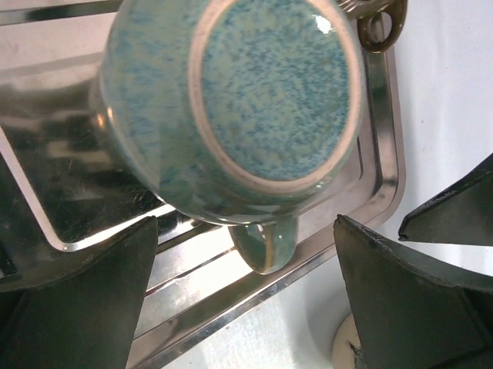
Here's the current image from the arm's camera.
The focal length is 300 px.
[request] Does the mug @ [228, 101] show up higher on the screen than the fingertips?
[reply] yes
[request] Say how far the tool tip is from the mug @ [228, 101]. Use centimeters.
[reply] 7.1 cm
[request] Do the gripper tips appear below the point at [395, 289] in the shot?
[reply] no
